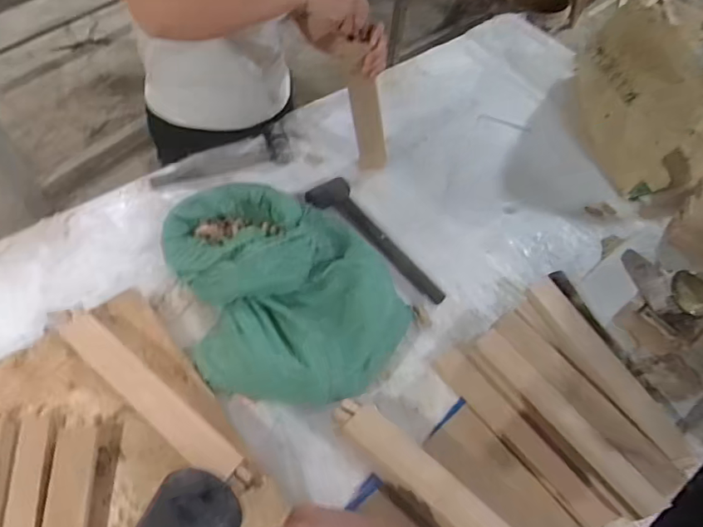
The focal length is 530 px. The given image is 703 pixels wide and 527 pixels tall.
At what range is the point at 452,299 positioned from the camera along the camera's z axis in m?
0.956

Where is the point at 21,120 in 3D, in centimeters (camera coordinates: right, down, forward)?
(-131.1, -56.6, 210.6)

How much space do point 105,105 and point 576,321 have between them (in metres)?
2.142

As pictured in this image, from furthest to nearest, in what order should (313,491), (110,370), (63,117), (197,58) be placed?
1. (63,117)
2. (197,58)
3. (313,491)
4. (110,370)

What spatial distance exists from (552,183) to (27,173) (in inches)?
66.16

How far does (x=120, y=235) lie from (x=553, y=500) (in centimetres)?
84.8

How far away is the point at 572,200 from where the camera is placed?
41.82 inches

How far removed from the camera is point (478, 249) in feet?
3.442

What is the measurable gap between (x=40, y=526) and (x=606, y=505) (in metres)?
0.756

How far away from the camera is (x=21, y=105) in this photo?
2.128m

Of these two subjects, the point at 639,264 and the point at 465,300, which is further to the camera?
the point at 465,300

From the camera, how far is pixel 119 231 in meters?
0.984

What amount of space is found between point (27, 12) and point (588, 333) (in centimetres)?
259.4

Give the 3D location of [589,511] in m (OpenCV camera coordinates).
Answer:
(0.341, 0.355, 0.759)

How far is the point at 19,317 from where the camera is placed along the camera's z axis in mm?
869

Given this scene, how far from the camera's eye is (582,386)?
0.805 meters

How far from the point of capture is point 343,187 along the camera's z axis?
1043mm

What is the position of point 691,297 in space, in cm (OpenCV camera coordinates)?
(52.1, 5.2, 81.3)

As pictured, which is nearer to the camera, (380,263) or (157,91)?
(380,263)

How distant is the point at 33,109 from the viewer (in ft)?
7.014

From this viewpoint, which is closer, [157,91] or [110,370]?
[110,370]

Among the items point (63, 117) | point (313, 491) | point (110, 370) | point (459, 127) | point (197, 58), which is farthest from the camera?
point (63, 117)

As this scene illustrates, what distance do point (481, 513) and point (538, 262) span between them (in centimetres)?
53.1
